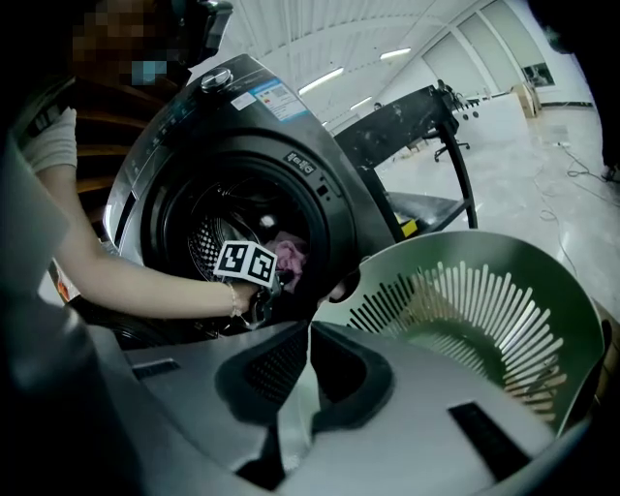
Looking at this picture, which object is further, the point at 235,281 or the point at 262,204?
the point at 262,204

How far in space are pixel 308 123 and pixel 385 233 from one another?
28.5cm

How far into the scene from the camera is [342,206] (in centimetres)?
28.5

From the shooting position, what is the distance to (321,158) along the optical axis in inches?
9.64

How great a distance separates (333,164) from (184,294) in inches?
13.01

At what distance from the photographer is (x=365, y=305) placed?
282 mm

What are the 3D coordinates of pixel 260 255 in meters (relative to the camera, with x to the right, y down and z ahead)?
(-0.090, 0.010, 0.242)

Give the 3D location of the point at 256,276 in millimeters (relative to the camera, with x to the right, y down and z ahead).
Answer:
(-93, 45, 230)

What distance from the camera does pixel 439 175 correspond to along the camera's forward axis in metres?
1.460

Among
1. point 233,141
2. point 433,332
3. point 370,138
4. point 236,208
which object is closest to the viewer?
point 233,141

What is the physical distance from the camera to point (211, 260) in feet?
1.871

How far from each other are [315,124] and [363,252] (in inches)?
11.14

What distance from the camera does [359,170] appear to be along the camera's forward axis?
0.401 metres

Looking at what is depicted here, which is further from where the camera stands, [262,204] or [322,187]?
[262,204]

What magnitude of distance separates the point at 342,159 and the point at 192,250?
436 mm

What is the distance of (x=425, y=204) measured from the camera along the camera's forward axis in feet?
2.159

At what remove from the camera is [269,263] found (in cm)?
26.0

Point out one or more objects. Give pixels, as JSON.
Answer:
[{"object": "front-loading washing machine", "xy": [242, 106]}, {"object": "green laundry basket", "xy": [504, 320]}]
